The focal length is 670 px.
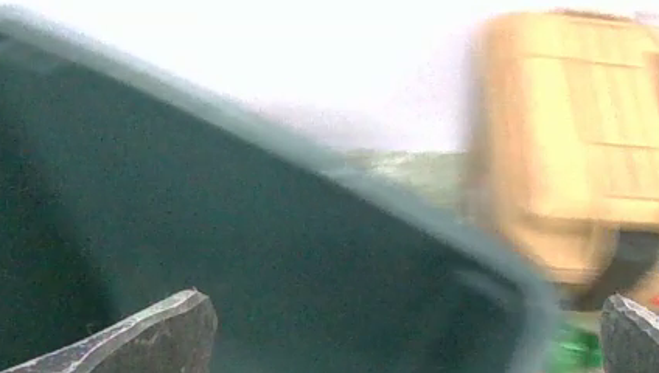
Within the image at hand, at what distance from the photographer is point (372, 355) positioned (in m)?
0.404

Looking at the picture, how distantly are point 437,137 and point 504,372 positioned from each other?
0.485 meters

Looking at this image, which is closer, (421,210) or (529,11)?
(421,210)

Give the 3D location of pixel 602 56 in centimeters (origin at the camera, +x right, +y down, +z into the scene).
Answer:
(22.9, -11.0, 54.3)

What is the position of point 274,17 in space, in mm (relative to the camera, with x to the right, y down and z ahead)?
(-45, -145, 605)

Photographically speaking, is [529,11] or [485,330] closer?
[485,330]

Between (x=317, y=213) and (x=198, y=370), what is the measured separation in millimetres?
189

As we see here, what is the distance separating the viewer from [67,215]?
1.465 ft

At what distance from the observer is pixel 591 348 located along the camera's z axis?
57.7cm

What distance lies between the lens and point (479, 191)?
0.624 meters

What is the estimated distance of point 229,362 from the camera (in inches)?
20.95

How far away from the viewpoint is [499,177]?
504 millimetres

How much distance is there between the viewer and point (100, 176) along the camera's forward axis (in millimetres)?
401

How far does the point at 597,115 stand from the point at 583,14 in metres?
0.117

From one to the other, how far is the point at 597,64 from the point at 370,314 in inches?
12.26

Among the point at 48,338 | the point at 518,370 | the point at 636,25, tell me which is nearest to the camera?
the point at 518,370

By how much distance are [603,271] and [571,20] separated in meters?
0.227

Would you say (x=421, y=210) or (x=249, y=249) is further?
(x=249, y=249)

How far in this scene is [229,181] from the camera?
1.151 ft

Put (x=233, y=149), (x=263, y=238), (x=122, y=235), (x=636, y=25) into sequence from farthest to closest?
(x=636, y=25)
(x=122, y=235)
(x=263, y=238)
(x=233, y=149)

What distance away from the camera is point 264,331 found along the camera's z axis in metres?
0.462

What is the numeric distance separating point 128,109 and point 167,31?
0.301 meters

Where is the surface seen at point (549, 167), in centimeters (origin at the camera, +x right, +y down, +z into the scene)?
(16.3, -1.4, 47.9)
